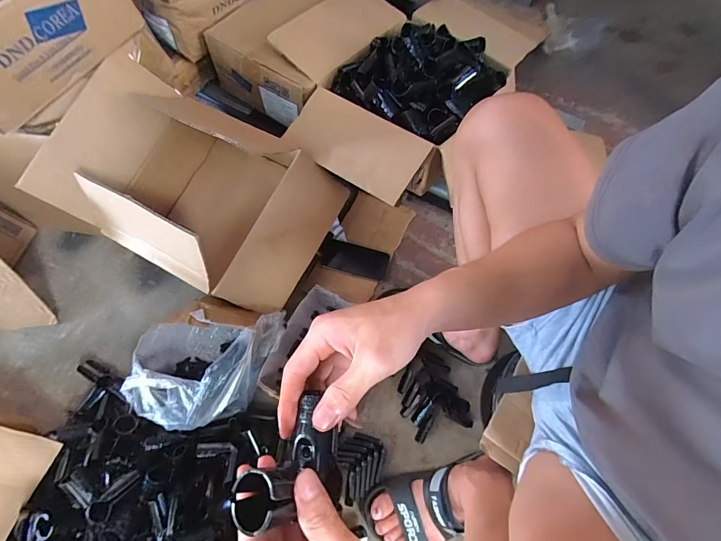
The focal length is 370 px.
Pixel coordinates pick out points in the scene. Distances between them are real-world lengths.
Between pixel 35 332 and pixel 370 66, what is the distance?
0.873 meters

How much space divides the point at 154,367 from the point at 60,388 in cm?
20.7

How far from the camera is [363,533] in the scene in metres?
0.605

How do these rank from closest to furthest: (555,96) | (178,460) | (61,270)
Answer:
(178,460), (61,270), (555,96)

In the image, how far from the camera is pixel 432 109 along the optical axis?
69.1 centimetres

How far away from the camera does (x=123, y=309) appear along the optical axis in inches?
30.89

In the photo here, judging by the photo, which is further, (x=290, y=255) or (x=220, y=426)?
(x=290, y=255)

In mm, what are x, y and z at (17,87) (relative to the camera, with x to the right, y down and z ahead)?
(-556, -297, 588)

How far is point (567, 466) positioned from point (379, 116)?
622 millimetres

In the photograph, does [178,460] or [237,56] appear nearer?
[178,460]

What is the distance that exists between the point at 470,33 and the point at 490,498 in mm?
1062

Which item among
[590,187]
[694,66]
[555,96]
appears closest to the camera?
[590,187]

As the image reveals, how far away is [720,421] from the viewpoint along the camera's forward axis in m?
0.253

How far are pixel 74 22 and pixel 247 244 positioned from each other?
46.3cm

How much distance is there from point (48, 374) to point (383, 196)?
29.35 inches

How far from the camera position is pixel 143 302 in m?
0.791

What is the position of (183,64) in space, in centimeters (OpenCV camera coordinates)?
(-41.7, -48.4, 85.9)

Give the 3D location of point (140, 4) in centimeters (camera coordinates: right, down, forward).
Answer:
(-46.2, -55.9, 76.5)

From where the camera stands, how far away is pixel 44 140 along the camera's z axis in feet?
2.078

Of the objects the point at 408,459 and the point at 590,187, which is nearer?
the point at 590,187

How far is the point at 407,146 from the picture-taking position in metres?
0.673

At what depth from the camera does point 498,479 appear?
0.563 meters

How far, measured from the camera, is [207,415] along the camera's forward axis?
59.1cm
